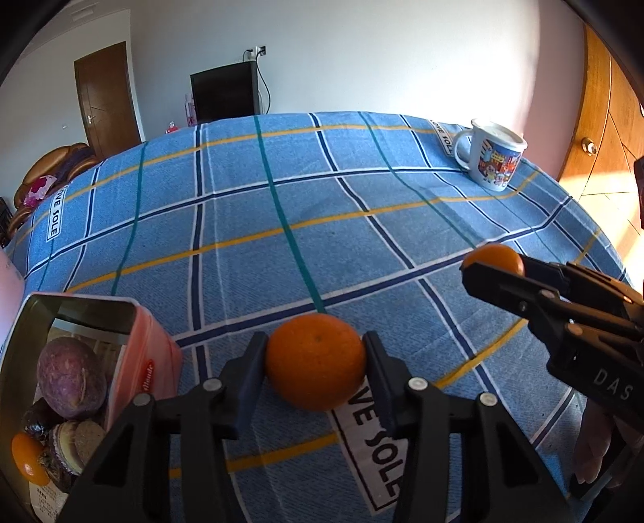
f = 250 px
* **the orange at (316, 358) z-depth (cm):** 9
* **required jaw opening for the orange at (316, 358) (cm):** 4
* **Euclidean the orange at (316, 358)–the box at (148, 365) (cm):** 8
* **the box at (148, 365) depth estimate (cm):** 9
